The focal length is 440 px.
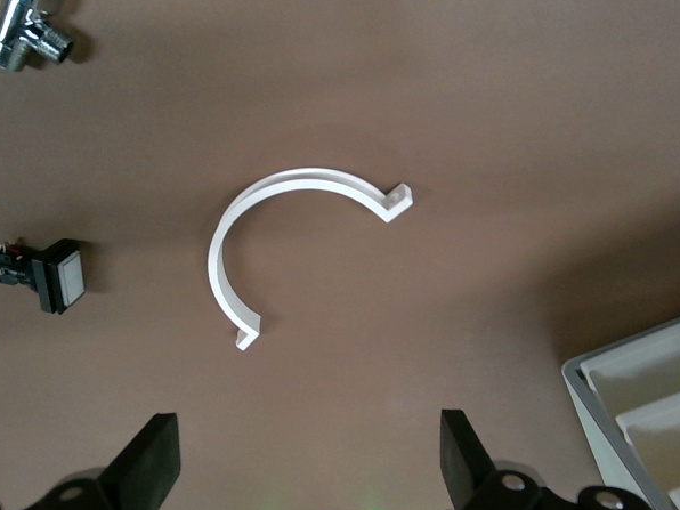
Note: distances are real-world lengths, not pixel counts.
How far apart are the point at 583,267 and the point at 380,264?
7.23 inches

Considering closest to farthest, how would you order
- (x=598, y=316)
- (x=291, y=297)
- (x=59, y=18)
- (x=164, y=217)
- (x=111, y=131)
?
1. (x=59, y=18)
2. (x=111, y=131)
3. (x=164, y=217)
4. (x=291, y=297)
5. (x=598, y=316)

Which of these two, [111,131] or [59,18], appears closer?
[59,18]

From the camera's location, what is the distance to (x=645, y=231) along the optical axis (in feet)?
1.233

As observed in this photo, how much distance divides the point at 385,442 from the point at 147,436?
0.413m

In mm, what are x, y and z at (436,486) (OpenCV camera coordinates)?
(121, 291, 553)

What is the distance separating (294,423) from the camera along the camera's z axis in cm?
47.2

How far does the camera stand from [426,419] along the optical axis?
0.484 m

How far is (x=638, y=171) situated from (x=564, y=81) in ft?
0.343

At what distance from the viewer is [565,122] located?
322mm

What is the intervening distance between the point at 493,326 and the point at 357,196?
0.201 meters

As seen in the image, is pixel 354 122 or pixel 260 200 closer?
pixel 354 122

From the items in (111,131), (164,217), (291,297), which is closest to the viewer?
(111,131)

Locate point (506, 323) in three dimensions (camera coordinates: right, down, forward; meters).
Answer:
(0.158, 0.065, 0.419)

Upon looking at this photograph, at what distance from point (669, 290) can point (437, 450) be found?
0.964ft

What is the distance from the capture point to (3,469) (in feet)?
1.558

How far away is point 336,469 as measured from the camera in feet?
1.702

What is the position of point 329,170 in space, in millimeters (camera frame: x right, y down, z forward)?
(-8, -62, 326)

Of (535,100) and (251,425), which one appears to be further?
(251,425)

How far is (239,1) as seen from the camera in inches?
10.56

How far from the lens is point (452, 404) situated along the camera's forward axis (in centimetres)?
47.3

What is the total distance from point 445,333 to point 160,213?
0.273 metres

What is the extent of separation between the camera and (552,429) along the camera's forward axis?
510 mm
